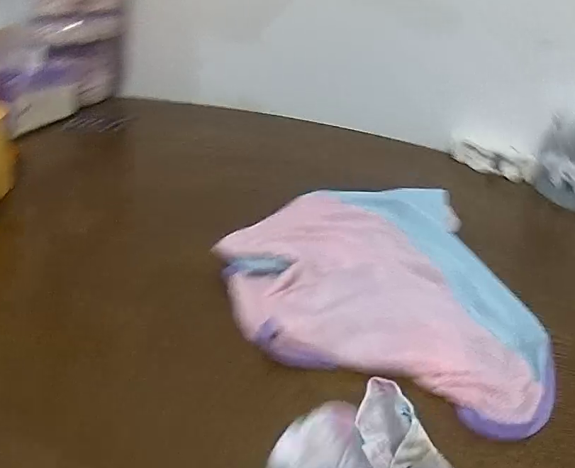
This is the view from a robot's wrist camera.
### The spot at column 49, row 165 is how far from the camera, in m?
0.523 meters

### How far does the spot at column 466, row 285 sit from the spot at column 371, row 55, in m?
0.395 meters

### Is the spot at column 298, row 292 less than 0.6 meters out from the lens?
Yes

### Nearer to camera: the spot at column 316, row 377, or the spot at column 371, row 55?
The spot at column 316, row 377

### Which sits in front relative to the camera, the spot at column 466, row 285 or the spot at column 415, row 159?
The spot at column 466, row 285

